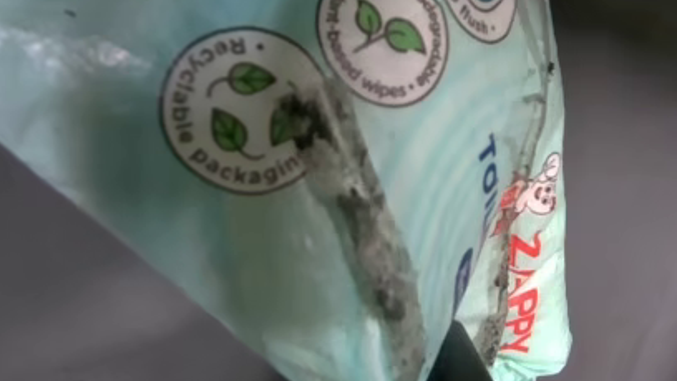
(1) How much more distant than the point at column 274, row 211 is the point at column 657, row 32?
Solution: 2.4 inches
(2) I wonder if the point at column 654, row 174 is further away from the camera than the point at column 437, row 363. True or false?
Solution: true
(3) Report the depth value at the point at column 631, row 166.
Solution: 5.5 inches
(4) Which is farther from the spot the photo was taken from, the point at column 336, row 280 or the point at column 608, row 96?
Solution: the point at column 608, row 96
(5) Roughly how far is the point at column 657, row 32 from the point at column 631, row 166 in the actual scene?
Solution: 1.4 inches
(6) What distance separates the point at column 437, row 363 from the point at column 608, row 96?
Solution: 3.5 inches
